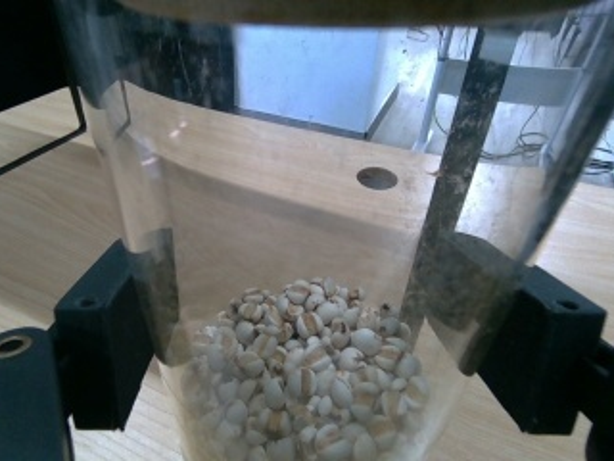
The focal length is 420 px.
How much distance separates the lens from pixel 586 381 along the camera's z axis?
2.90 inches

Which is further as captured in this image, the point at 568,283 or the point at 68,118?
the point at 68,118

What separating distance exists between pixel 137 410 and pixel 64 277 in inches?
5.52

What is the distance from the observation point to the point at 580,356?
0.243 feet

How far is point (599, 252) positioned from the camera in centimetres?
38.2

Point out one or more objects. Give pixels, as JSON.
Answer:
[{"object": "glass jar", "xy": [311, 289]}]

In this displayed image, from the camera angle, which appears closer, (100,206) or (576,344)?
(576,344)

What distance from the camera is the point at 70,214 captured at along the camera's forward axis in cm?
37.8

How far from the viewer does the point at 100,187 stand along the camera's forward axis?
0.419m

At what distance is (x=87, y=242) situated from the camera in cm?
34.6

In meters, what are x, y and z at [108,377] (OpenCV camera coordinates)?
(-0.034, 0.025, 0.068)

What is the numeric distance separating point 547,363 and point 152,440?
0.214 meters

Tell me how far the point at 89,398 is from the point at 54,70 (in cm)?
165.0

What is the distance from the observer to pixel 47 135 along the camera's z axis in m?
0.509

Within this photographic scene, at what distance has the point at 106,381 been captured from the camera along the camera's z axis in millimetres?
68

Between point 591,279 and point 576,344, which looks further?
point 591,279

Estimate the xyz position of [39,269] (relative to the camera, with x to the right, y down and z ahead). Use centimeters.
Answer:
(-21.8, 3.2, 31.7)
